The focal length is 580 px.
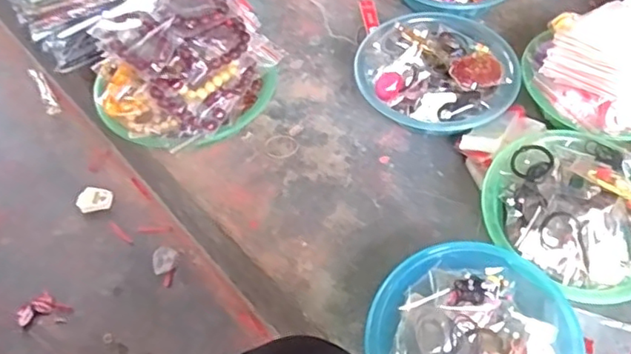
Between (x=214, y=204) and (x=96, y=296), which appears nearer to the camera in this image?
(x=214, y=204)

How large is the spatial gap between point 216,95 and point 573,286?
1.631 ft

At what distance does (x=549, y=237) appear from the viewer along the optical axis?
66.3cm

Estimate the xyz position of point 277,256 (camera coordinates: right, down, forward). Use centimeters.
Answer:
(-4.4, 9.7, 74.3)

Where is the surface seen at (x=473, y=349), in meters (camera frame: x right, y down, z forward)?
(0.166, 0.181, 0.606)

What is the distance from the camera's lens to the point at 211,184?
0.812m

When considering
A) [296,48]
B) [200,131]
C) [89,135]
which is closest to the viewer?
[200,131]

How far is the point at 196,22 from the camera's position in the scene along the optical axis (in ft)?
2.465

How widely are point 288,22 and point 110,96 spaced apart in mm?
340

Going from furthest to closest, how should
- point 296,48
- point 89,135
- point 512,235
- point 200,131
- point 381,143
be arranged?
point 89,135, point 296,48, point 381,143, point 200,131, point 512,235

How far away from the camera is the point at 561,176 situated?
707mm

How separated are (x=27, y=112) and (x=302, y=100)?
55.0 centimetres

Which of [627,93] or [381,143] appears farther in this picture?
[381,143]

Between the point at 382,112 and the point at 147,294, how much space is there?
0.450 meters

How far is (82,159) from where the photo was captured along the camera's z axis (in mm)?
1075

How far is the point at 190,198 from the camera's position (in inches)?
31.59

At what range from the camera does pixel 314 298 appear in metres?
0.710

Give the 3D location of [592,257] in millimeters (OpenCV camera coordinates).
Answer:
(330, 97, 662)

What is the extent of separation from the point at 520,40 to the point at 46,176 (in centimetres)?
83.6

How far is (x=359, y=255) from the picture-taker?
0.746 meters

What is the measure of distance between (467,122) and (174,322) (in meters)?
0.525

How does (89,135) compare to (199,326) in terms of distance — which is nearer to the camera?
(199,326)

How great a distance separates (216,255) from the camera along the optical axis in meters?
0.889
